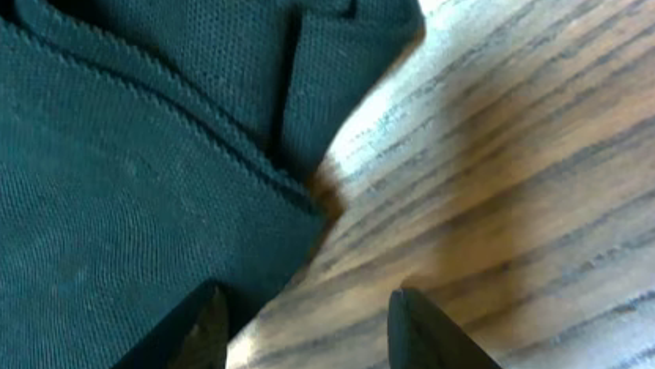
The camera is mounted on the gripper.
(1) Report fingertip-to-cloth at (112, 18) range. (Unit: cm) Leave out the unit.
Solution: 6.7
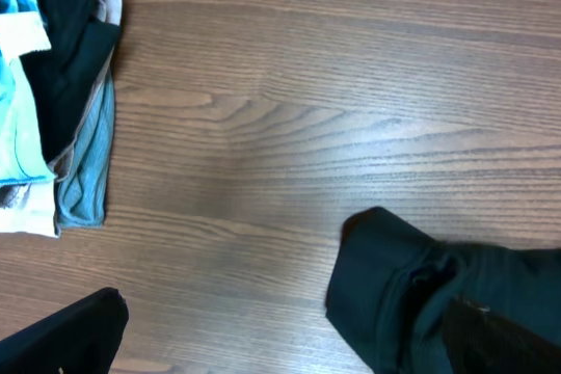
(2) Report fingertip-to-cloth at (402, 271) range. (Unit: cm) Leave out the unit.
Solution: 24.7
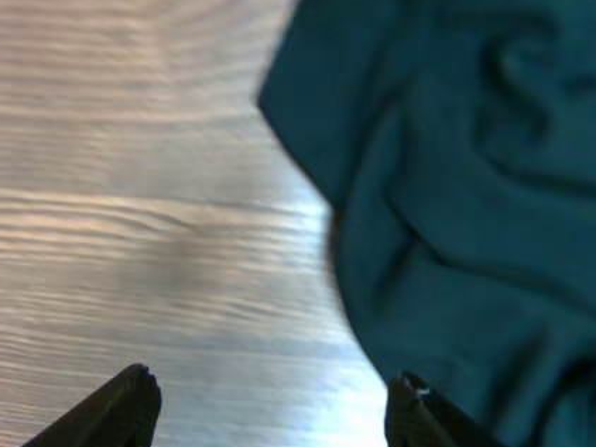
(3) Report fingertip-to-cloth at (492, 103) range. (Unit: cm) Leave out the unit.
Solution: 20.4
